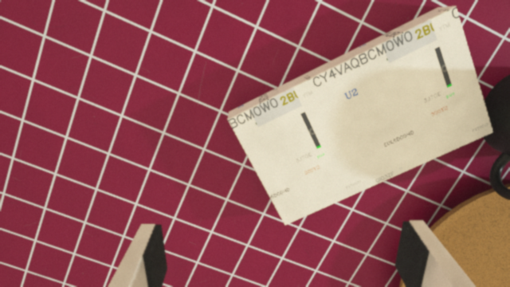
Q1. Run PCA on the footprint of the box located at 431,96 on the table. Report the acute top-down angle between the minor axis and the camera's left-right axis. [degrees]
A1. 67 degrees

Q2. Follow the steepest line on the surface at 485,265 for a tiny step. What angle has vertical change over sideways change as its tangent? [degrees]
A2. 0 degrees

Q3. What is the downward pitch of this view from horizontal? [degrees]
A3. 71 degrees

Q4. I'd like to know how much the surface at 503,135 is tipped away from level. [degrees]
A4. 90 degrees

